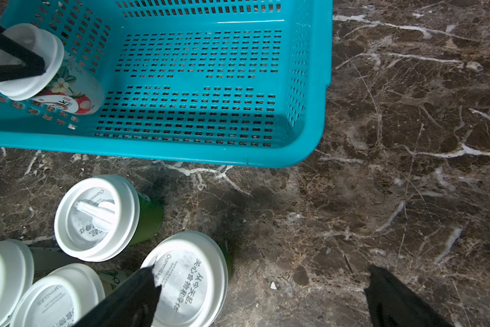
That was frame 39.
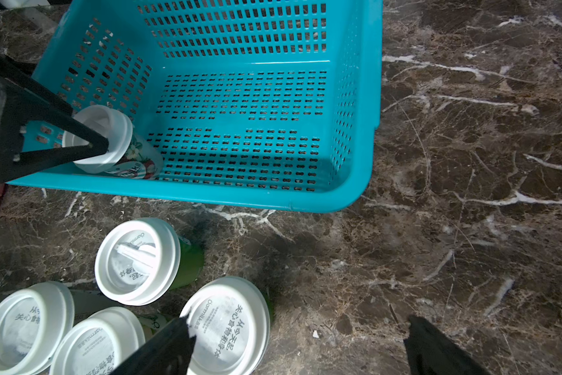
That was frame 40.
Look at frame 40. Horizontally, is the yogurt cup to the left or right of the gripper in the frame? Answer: left
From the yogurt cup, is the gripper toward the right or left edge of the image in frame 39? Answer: right
